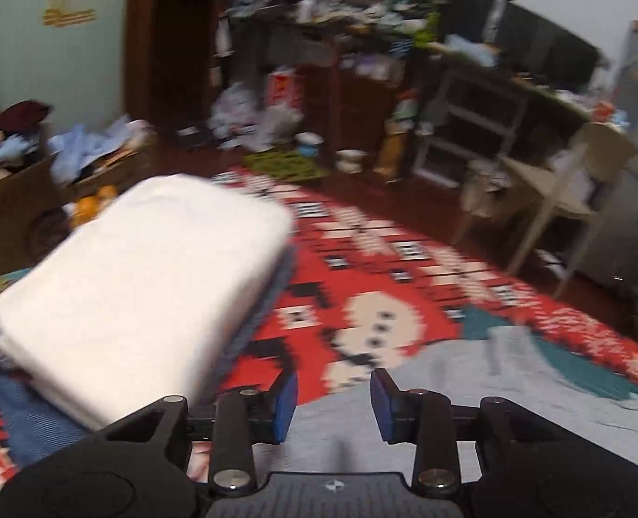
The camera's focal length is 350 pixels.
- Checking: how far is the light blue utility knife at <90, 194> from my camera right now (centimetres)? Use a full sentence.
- I don't see any light blue utility knife in this image.
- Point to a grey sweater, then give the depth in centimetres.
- <539, 387>, 25 centimetres
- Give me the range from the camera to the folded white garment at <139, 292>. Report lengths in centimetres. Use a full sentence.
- The range from the camera to the folded white garment at <139, 292> is 18 centimetres.
